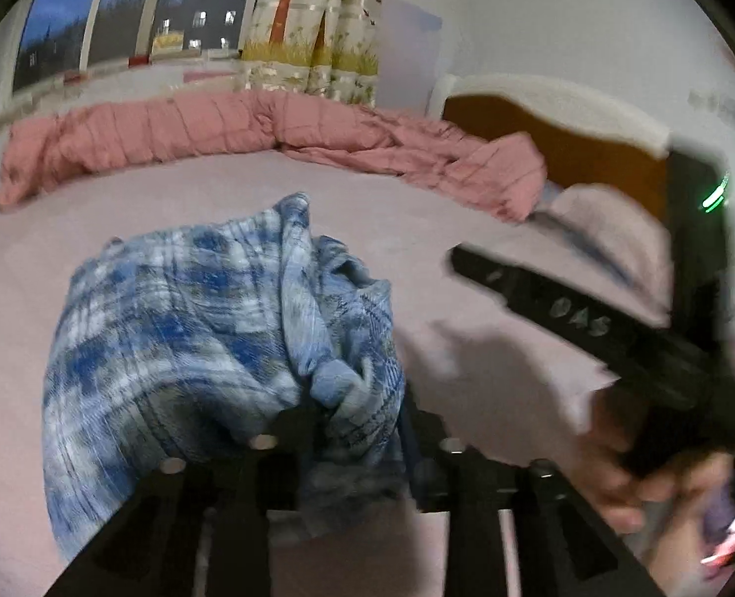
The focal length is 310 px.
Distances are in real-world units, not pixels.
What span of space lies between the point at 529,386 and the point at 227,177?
64.6 cm

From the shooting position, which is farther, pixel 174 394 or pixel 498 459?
pixel 498 459

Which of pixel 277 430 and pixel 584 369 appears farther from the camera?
pixel 584 369

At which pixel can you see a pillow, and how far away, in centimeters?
[604,236], 53.4 centimeters

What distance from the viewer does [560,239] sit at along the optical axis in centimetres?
64.9

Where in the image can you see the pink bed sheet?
[60,241]

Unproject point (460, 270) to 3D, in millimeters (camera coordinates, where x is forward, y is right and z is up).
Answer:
(170, 54, 16)

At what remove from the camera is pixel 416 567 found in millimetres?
110

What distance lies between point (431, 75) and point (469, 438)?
66.34 inches

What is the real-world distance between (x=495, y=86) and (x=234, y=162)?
3.845 feet

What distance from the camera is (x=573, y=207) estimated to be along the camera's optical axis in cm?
59.9

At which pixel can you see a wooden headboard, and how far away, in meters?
(555,147), 0.920 meters

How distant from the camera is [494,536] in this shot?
0.043 metres

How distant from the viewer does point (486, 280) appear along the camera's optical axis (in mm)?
153

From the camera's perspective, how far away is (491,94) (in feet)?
3.520

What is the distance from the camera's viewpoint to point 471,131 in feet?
3.969

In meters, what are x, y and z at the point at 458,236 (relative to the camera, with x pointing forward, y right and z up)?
(0.502, 0.157, 0.108)

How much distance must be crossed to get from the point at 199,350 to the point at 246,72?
3.811 ft

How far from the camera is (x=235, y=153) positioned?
77.3 centimetres

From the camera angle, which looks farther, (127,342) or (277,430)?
(127,342)
